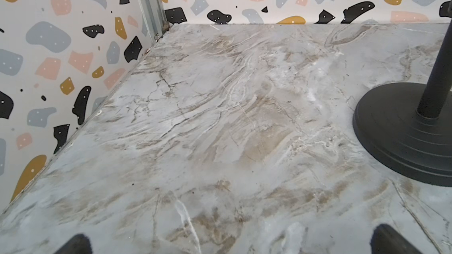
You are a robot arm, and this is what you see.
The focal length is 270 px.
Question: In gripper-forward terms, how far away is the black stand at pixel (x=423, y=129) from the tips? Tell me briefly.
Answer: About 13.0 cm.

Question: Must the end effector translate rightward to align with the black stand at pixel (x=423, y=129)?
Answer: Yes

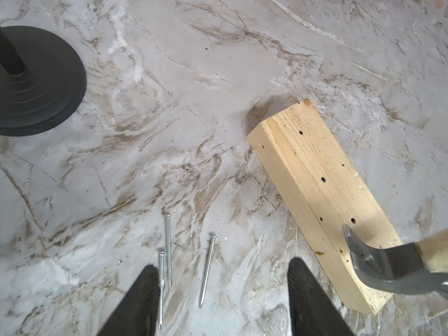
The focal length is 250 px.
Question: In gripper-forward terms, how far away is the hammer at pixel (x=438, y=263) from the tips? Tell me briefly.
Answer: About 5.0 cm.

Question: Must the end effector translate rightward to align with the black stand at pixel (x=16, y=73)?
Answer: No

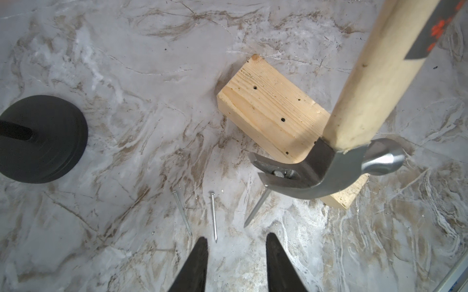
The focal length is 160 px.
Question: In gripper-forward terms, how far away is the orange-and-black label at pixel (x=421, y=44) from the tips? Tell me briefly.
Answer: About 2.6 cm.

Question: Must the end effector translate rightward to align with the handle at pixel (x=412, y=22)?
Answer: Yes

